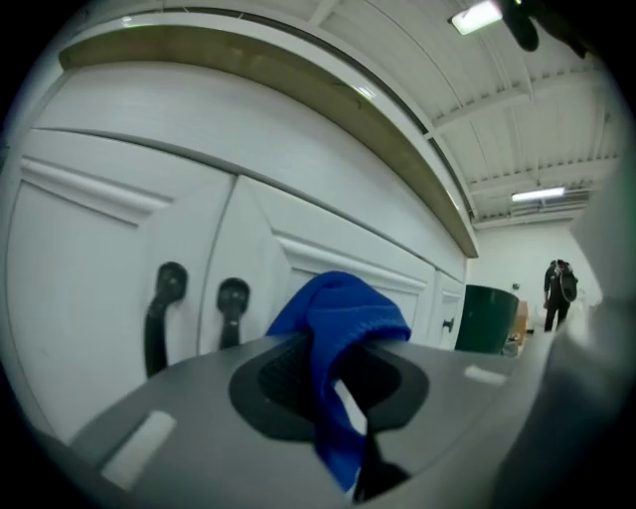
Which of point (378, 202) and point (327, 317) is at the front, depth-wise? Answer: point (327, 317)
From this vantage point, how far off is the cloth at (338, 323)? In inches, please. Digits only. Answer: 3.3
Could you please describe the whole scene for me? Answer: A gripper is holding a piece of blue fabric in front of white cabinets with dark handles. In the background there is a dark green rounded object and someone in dark clothing. Overhead is a white ceiling with beams and bright lights.
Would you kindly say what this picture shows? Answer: It shows a wide-angle view of a gripper holding blue fabric beside white cabinets in a large room.
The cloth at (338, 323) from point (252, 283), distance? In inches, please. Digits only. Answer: 2.2
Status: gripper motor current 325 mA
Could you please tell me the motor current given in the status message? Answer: 325 mA
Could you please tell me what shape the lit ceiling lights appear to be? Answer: Long and rectangular
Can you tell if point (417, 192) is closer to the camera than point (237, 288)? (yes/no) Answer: no
